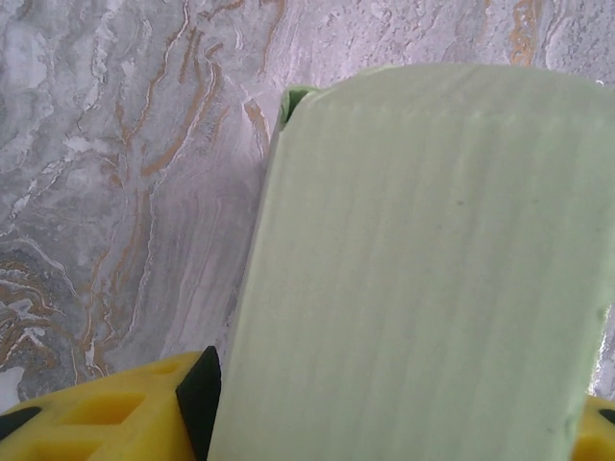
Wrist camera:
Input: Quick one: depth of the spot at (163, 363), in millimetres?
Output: ~82 mm
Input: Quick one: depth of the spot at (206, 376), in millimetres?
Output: ~84 mm
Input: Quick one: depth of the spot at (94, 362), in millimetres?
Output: ~153 mm
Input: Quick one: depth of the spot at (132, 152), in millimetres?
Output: ~150 mm
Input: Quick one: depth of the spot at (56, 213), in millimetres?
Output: ~148 mm
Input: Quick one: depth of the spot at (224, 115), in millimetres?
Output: ~153 mm
